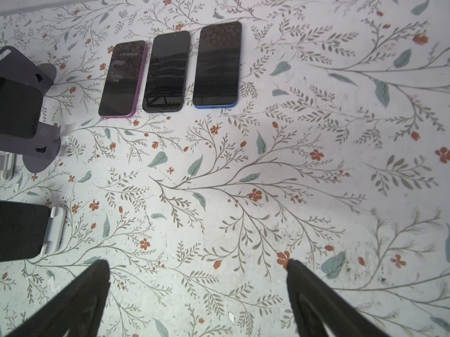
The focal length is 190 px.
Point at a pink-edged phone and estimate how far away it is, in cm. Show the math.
Position in the image: (128, 60)
Opposite edges: (115, 117), (132, 41)
Size in pixels = sqrt((132 - 115)^2 + (117 - 41)^2) = 78 px
Physical size ≈ 14.6 cm
Depth = focal length * physical size / size in pixels = 190 * 14.6 / 78 = 35.6 cm
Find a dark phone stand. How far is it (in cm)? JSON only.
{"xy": [8, 65], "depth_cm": 33.3}
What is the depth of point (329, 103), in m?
0.254
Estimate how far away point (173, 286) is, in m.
0.239
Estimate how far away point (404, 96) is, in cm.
23.5
